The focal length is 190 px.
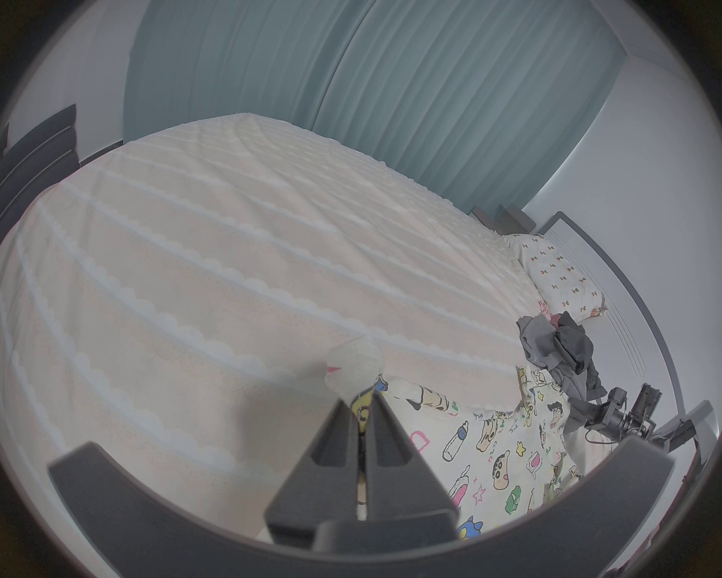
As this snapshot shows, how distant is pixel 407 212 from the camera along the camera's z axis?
0.494 m

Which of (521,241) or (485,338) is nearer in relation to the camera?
(485,338)

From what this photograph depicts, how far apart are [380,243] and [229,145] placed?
47.6 centimetres

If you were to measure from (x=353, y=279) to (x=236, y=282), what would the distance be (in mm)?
141

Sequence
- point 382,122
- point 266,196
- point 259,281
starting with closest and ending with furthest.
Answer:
point 259,281, point 266,196, point 382,122

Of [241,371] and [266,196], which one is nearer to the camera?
[241,371]

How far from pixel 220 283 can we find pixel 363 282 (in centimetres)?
17.1

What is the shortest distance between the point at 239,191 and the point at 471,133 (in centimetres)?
138.7

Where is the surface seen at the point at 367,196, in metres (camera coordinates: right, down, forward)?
(0.022, -0.238, 0.472)

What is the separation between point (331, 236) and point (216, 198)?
19.2 centimetres

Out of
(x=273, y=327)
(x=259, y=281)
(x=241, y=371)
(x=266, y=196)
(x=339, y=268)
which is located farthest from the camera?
(x=266, y=196)

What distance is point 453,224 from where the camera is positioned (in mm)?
696

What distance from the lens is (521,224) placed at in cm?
115.6

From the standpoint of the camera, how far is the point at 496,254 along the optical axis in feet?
2.431

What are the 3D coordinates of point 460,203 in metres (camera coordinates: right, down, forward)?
(0.767, -0.646, 1.305)

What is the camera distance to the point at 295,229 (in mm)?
271

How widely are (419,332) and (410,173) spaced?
4.109 feet

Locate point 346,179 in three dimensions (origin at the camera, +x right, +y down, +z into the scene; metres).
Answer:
(-0.036, -0.300, 0.492)

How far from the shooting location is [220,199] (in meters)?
0.243

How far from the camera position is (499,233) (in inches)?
44.37

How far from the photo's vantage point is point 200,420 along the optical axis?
0.100 meters

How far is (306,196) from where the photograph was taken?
33.9 centimetres

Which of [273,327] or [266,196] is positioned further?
[266,196]
